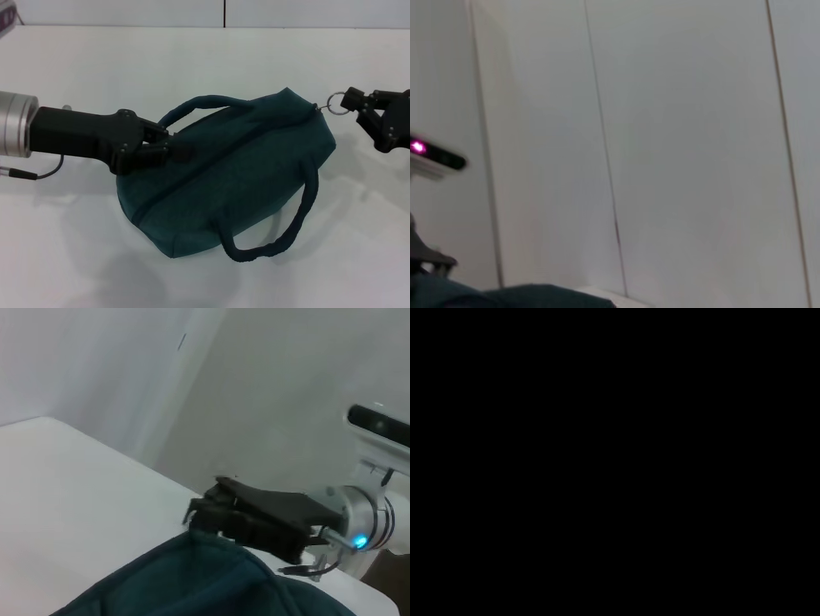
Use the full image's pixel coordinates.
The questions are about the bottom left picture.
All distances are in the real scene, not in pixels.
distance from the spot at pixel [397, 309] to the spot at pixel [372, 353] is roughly 13 cm
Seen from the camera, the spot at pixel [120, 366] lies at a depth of 104 cm.
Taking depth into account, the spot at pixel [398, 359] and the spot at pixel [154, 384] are 73 cm apart.
